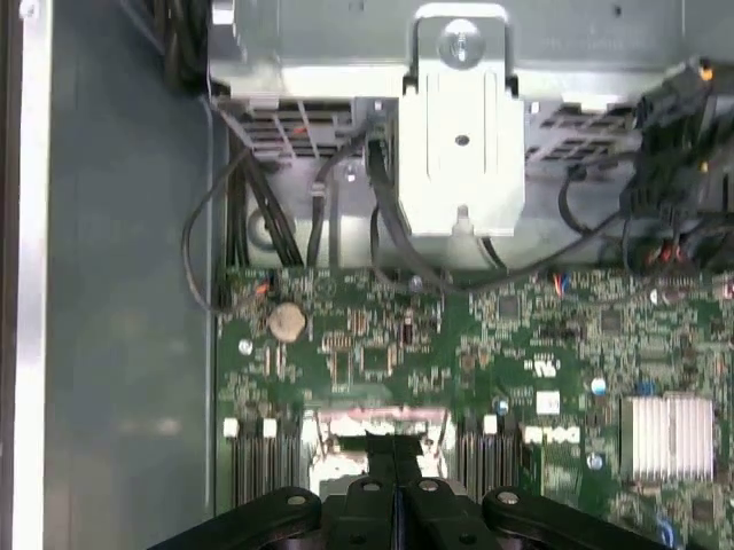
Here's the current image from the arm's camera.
For this photo, is the spot at pixel (650, 195) or the green board at pixel (379, 331) closer to the camera?
Answer:
Should be the spot at pixel (650, 195).
How far away from the viewer does the spot at pixel (556, 262) sit (mm)?
Answer:
Estimated at 258 millimetres.
How far back from the lens is the spot at pixel (622, 424) (mm)?
Answer:
253 millimetres.
Tell me the distance from the viewpoint to the spot at pixel (224, 471). Report lengths in mm.
Answer:
About 252 millimetres.
what depth is the spot at pixel (582, 312) at
Report lengths in mm.
Answer:
257 millimetres, roughly.
